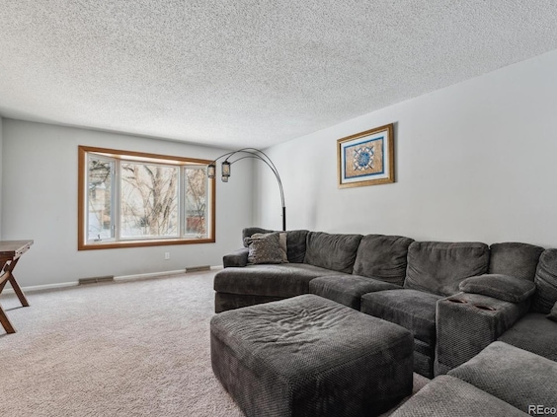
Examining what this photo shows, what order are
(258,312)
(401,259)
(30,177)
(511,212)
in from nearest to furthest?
1. (258,312)
2. (511,212)
3. (401,259)
4. (30,177)

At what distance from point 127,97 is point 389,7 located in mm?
2631

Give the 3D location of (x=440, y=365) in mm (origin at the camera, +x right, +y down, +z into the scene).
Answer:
(997, 965, 1794)

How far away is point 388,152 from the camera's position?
130 inches

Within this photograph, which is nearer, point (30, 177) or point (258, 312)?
point (258, 312)

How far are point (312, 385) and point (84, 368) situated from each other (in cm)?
170

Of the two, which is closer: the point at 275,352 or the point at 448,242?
the point at 275,352

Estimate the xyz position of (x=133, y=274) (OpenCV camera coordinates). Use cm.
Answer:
(-233, 106, 466)

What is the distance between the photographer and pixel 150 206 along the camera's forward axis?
5.10m

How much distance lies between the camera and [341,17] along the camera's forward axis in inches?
72.7

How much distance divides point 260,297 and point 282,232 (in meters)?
1.25

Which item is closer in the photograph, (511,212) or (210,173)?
(511,212)

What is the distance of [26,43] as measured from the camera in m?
2.13

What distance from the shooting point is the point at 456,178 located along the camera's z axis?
9.05 feet

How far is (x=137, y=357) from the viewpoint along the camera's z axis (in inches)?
85.2

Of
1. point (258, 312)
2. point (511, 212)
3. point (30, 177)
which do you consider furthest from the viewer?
point (30, 177)

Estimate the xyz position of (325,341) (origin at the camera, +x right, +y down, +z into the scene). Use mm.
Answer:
(241, 688, 1502)

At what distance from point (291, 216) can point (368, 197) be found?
5.05 feet

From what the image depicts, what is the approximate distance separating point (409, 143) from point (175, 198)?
13.1ft

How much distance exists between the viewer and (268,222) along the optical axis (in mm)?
5409

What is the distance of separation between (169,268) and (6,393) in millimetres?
3272

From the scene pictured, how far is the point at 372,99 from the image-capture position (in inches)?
124

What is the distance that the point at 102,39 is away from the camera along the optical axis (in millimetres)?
2071
